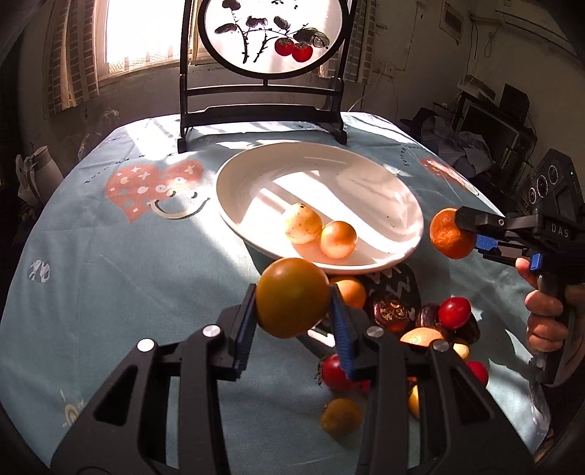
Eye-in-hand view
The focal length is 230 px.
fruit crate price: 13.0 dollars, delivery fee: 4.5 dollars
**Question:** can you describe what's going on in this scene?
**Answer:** a black gripper is holding a round orange fruit over a table with a blue-grey cloth. there's a big white dish with a couple of orange fruits in it, and more red, orange and dark items are scattered nearby. on the right, a hand is holding another black gripper that has an orange fruit too.

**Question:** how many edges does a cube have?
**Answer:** 12 edges

**Question:** Compute the depth of the round persimmon @ (291, 297) in camera coordinates.
**Answer:** 96 mm

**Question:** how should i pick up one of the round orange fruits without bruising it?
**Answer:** gently, with a light, even grip

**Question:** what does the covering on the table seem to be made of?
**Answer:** fabric, maybe cotton

**Question:** What is the depth value of pixel (355, 69)?
**Answer:** 808 mm

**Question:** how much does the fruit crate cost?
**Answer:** 13.0 dollars

